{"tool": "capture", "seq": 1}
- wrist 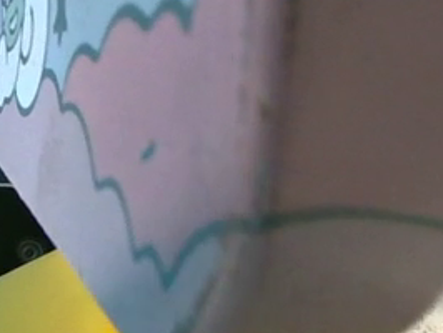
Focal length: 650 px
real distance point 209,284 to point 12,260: 152 mm
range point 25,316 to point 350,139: 80 mm
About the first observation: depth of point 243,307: 50 mm
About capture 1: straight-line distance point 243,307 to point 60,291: 68 mm
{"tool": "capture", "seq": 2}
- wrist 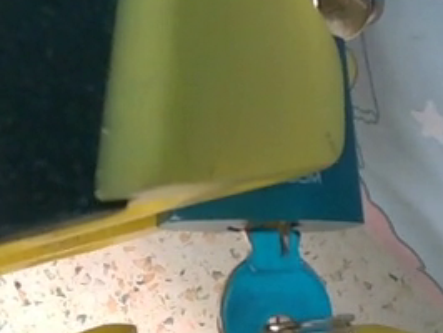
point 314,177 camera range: 75 mm
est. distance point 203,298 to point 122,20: 135 mm
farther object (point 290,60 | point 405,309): point 405,309
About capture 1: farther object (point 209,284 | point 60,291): point 60,291
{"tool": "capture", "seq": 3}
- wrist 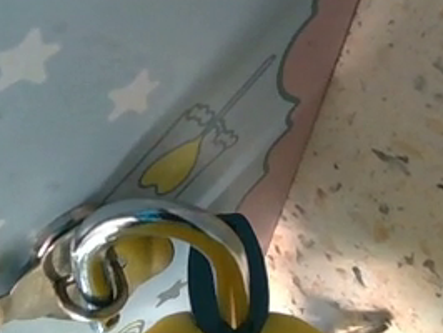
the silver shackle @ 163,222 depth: 86 mm
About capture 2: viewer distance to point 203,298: 171 mm
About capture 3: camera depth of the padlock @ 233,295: 92 mm
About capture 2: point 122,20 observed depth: 43 mm
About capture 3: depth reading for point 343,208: 107 mm
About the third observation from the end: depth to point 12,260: 189 mm
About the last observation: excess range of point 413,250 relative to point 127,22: 31 mm
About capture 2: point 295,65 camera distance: 64 mm
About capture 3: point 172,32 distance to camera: 71 mm
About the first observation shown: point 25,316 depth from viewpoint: 110 mm
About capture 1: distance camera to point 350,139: 48 mm
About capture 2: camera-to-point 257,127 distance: 55 mm
